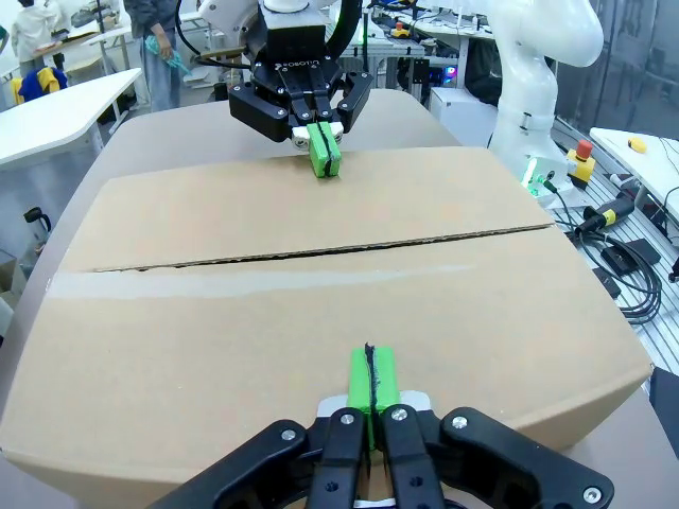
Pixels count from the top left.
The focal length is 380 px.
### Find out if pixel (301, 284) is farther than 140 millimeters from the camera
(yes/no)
yes

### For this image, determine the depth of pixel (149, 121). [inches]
It's 26.0 inches away.

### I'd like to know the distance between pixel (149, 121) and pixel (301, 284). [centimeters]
Around 64.1 centimeters, point to point.

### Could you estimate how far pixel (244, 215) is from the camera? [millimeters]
The camera is 249 millimeters from pixel (244, 215).

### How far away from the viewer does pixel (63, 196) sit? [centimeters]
Its depth is about 202.2 centimeters.

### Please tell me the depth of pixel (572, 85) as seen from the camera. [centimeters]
281.4 centimeters or so.

